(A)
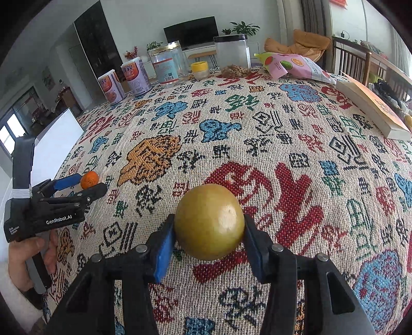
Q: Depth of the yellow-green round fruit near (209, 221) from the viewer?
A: 0.095 metres
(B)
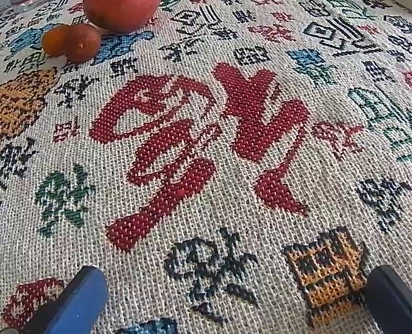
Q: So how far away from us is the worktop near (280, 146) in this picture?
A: 0.150 metres
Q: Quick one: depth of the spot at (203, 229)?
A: 0.125 metres
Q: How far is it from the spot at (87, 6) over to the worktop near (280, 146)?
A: 0.199 metres
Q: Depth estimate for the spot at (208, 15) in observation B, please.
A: 0.255 metres
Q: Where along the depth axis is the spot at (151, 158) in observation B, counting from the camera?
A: 0.153 metres
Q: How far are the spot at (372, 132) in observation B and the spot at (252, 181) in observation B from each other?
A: 0.075 metres
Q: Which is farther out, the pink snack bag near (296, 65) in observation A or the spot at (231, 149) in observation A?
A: the pink snack bag near (296, 65) in observation A
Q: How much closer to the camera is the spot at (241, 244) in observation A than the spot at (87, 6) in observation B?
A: 0.106 metres
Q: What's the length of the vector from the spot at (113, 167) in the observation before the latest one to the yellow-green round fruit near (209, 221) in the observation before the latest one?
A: 0.188 metres
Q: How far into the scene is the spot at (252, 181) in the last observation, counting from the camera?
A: 0.137 metres
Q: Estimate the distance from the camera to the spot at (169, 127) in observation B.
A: 0.165 metres
